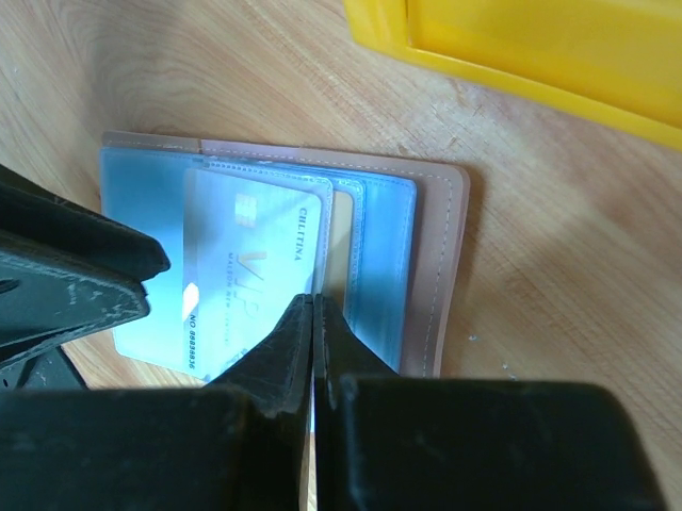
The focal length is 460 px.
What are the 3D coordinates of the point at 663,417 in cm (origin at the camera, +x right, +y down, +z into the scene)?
(8.0, 4.0, 11.8)

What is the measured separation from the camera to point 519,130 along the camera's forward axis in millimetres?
118

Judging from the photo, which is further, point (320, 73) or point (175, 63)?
point (175, 63)

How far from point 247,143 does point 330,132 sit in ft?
0.112

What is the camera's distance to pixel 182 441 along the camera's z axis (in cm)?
3.1

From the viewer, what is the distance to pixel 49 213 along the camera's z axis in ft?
0.456

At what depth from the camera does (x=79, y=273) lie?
0.125m

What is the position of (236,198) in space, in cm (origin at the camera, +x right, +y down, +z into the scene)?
(-3.7, -2.0, 15.7)

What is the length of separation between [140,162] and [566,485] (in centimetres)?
18.3

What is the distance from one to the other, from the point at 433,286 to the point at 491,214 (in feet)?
0.086

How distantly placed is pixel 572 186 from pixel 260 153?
0.097 metres

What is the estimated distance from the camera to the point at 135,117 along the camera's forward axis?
0.188m

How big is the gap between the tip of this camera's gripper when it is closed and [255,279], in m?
0.021

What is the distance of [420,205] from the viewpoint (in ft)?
0.436

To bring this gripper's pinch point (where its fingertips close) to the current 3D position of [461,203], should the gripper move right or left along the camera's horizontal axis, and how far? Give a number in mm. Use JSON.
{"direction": "right", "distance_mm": 48}

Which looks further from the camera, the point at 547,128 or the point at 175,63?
the point at 175,63

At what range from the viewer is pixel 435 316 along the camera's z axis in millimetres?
137

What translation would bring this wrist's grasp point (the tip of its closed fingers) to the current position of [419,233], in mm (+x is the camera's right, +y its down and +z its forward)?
(37, -23, -15)

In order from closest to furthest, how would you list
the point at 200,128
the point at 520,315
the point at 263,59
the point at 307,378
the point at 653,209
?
the point at 307,378 < the point at 653,209 < the point at 520,315 < the point at 263,59 < the point at 200,128

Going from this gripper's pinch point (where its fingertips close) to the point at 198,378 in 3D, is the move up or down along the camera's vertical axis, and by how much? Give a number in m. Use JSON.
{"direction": "down", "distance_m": 0.039}

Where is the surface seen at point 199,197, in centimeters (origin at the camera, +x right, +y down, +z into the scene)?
(-5.2, -2.1, 16.5)

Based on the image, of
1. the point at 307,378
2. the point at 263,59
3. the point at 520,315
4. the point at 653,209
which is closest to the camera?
the point at 307,378

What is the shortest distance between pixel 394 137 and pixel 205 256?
0.271 ft

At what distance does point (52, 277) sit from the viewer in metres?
0.124

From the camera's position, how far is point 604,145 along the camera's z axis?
0.110 m

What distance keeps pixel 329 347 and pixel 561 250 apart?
0.066 metres
